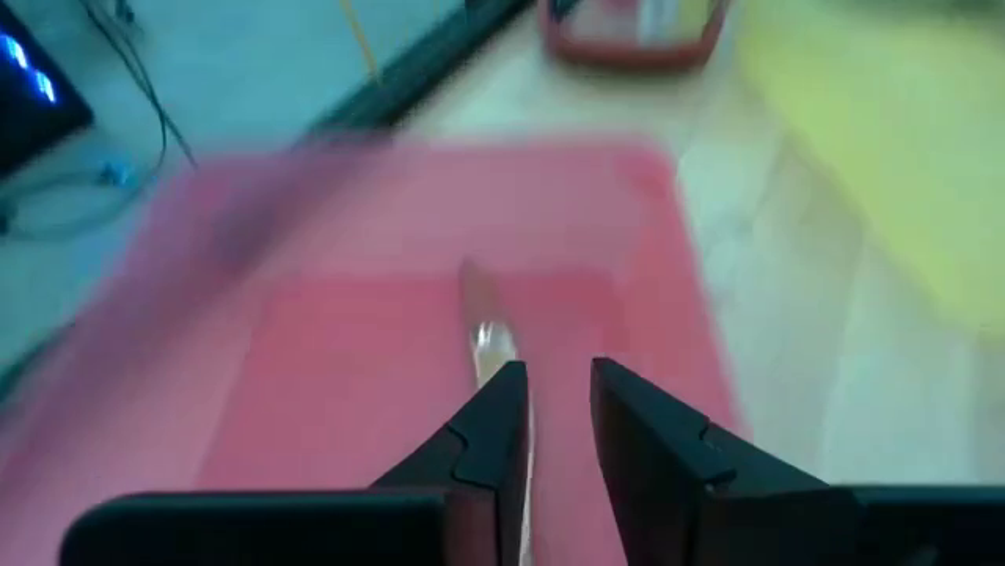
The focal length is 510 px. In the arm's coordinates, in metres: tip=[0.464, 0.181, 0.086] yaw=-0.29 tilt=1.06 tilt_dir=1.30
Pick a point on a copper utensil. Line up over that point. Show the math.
Copper utensil: at (481, 321)
Where the gripper would land: (546, 501)
Error right in the picture ≈ -0.025 m
Error up in the picture ≈ 0.074 m
Picture right, in the arm's axes = (cos(yaw), sin(yaw)) = (cos(-0.29), sin(-0.29)) = (0.958, -0.286)
Picture up, in the arm's axes = (-sin(yaw), cos(yaw)) = (0.286, 0.958)
Move = error right × picture right + error up × picture up = -0.025 × (0.958, -0.286) + 0.074 × (0.286, 0.958) = (-0.003, 0.078) m
New position = tip + move = (0.464, 0.181) + (-0.003, 0.078) = (0.461, 0.259) m
Distance to move = √((-0.003)² + 0.078²) = 0.078 m
Lined up to begin with (within 0.02 m)? 0.078 ≥ 0.02, so no
